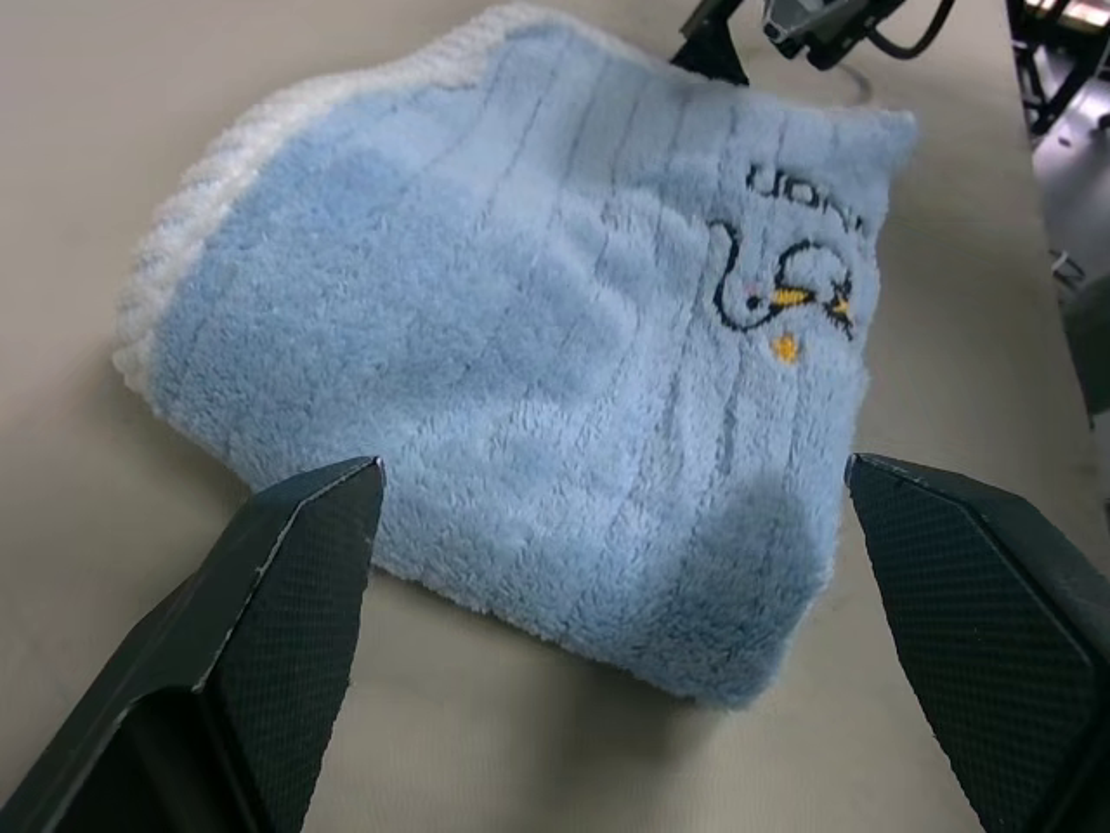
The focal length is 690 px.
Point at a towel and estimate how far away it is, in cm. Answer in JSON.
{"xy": [522, 314], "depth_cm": 12.1}
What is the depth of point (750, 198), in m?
0.152
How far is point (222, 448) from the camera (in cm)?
10.8
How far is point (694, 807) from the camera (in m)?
0.099
